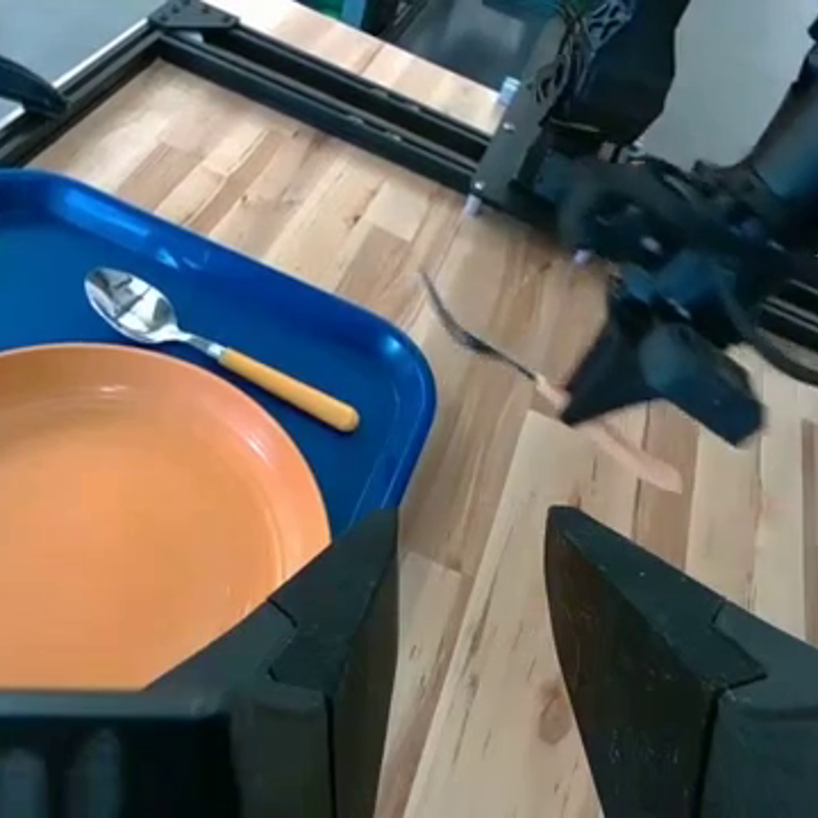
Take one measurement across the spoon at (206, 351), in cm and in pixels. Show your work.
Real span ≈ 17.4 cm
Opposite edges: (87, 279), (311, 415)
Span in the image = √((311 - 87)² + (415 - 279)²) = 262 px
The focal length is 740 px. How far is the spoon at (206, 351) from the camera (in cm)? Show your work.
Depth = focal length × real span / span in the image = 740 × 17.4 / 262 = 49.1 cm
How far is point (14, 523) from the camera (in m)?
0.38
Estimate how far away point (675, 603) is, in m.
0.07
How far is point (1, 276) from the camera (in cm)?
47.7
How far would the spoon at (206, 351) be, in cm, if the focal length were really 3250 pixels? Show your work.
Depth = focal length × real span / span in the image = 3250 × 17.4 / 262 = 215.8 cm
